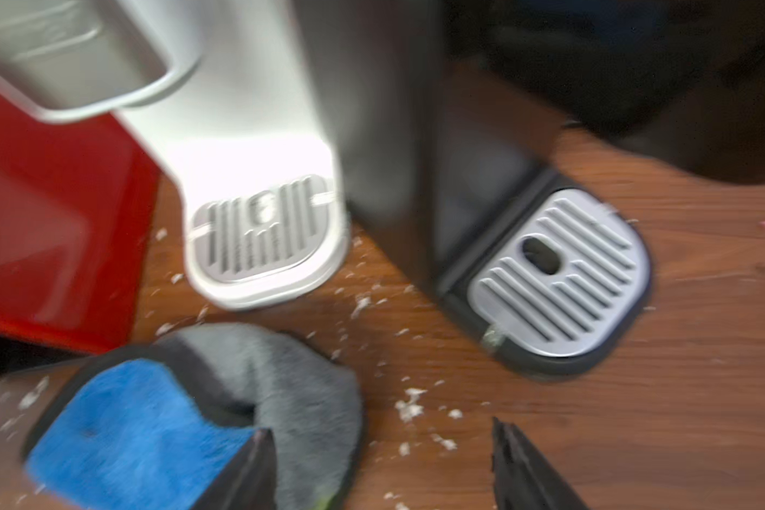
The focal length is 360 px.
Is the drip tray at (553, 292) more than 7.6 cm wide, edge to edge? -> yep
